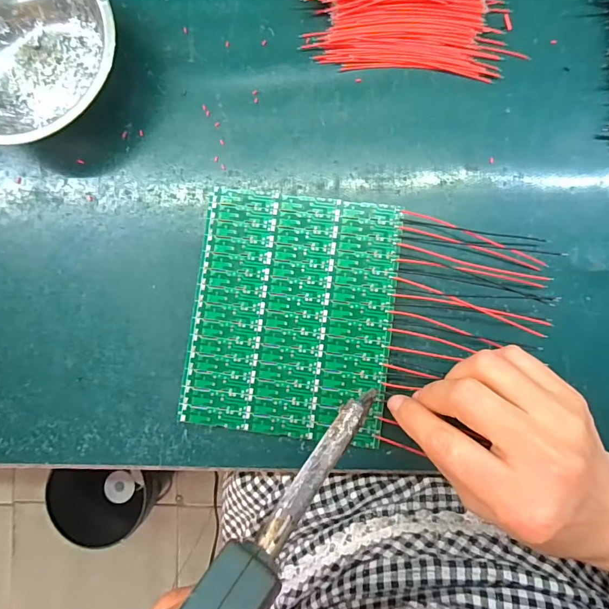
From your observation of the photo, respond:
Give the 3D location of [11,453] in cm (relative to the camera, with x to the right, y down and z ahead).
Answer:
(-19.5, 9.7, 30.1)

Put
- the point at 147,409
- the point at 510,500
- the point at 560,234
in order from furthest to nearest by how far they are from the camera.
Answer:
1. the point at 147,409
2. the point at 560,234
3. the point at 510,500

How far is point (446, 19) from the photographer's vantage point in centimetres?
25.7

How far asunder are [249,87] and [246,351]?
0.181 m

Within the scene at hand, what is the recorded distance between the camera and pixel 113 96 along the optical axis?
0.291 meters

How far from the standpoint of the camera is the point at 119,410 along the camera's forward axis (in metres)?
0.295

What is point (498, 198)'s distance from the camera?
0.264 m

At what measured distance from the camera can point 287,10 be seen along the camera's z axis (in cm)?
27.6

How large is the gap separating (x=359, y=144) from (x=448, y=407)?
0.175m

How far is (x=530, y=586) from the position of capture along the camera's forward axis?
0.923 feet

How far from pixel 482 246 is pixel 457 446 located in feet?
0.425

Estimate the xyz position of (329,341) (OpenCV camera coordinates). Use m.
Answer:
(0.016, 0.022, 0.265)

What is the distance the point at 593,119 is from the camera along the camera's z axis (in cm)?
25.6

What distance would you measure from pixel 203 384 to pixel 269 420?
47mm

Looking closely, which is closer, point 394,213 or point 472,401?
point 472,401

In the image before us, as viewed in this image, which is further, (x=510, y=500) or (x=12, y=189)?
(x=12, y=189)

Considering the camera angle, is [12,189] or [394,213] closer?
[394,213]

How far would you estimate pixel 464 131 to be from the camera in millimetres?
265

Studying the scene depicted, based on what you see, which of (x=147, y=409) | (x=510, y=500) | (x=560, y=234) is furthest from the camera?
(x=147, y=409)

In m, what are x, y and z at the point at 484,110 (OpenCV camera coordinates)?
(0.121, -0.131, 0.263)

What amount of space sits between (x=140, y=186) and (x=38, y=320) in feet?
0.379

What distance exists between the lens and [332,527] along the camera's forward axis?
0.343 metres

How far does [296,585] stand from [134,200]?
307 millimetres
